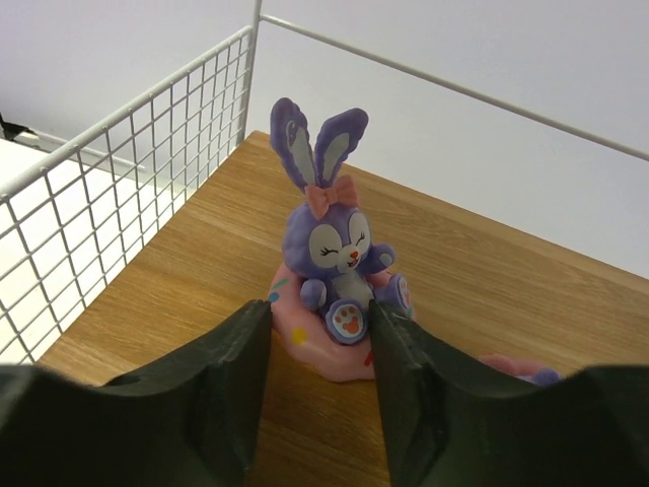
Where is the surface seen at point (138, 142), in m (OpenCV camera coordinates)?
(-0.250, -0.135, 0.538)

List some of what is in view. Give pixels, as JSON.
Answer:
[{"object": "wire wall", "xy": [122, 203]}]

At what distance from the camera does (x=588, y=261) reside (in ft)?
0.804

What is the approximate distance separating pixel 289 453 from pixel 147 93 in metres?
0.131

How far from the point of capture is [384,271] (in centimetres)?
16.0

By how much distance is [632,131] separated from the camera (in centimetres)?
40.1

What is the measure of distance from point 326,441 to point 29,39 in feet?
1.879

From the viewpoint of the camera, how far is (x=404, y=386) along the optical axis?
0.099 m

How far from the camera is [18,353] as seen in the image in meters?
0.358

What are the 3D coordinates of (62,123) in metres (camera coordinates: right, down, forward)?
(-0.361, -0.165, 0.548)

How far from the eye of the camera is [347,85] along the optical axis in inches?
17.46

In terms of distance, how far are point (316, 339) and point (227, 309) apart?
0.044m

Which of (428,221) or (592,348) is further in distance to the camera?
(428,221)

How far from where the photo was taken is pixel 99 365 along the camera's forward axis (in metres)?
0.136

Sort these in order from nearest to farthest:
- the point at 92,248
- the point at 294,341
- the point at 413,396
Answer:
the point at 413,396, the point at 294,341, the point at 92,248

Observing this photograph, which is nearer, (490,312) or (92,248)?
(490,312)

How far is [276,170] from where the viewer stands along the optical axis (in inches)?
9.26

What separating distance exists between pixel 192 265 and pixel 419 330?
10.6cm
